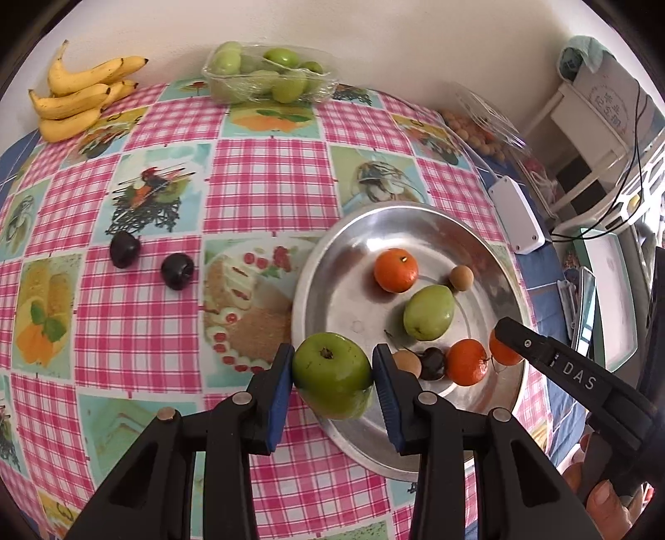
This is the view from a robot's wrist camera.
A gripper starting at the camera moves straight at a fixed speed. Which of the green fruit at [331, 370] or the orange at [395, 267] takes less time to reach? The green fruit.
A rope from the camera is just long enough to reach the green fruit at [331, 370]. Would it reach the orange at [395, 267] too? No.
Which of the orange at [395, 267] or the green fruit at [331, 370] leaves more empty space between itself and the bottom of the image? The orange.
